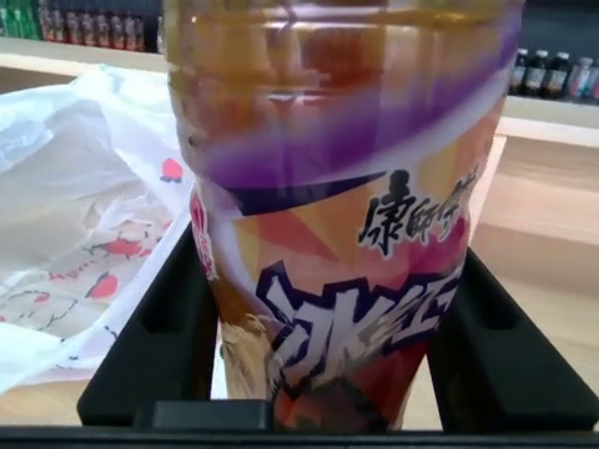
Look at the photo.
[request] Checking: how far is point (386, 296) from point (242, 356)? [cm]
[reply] 3.6
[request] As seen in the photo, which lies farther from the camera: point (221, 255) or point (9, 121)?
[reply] point (9, 121)
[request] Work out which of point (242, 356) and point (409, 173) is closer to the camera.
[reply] point (409, 173)
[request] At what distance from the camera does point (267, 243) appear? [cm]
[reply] 7.0
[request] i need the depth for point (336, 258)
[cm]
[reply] 7.0
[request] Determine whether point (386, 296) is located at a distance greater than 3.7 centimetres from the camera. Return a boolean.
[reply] True
